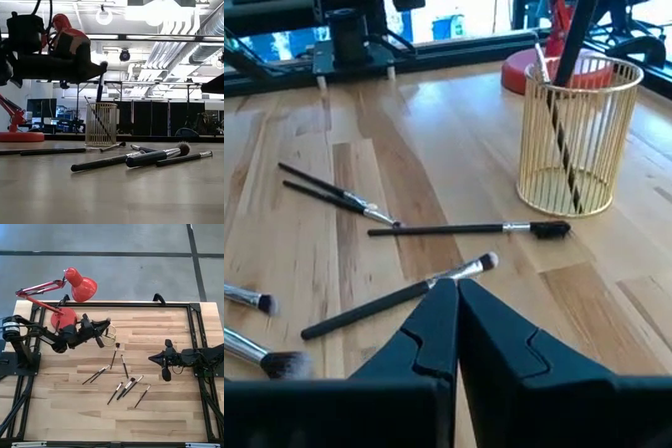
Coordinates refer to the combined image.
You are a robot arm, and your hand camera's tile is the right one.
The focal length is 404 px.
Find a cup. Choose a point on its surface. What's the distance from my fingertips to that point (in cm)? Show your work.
Where the fingertips would meet: at (464, 293), depth ≈ 10.9 cm
Cup: at (579, 131), depth ≈ 28.0 cm
Ahead = object depth − fingertip depth = 28.0 − 10.9 = 17.1 cm
Right of the fingertips ≈ 9.7 cm
Down from the fingertips ≈ -8.4 cm
Total distance = √(ahead² + right² + down²) = √(17.1² + 9.7² + (-8.4)²) = 21.4 cm
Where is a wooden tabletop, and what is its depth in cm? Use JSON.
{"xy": [665, 286], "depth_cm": 25.1}
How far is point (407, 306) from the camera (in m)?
0.253
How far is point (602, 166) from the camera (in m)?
0.300
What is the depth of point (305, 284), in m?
0.274
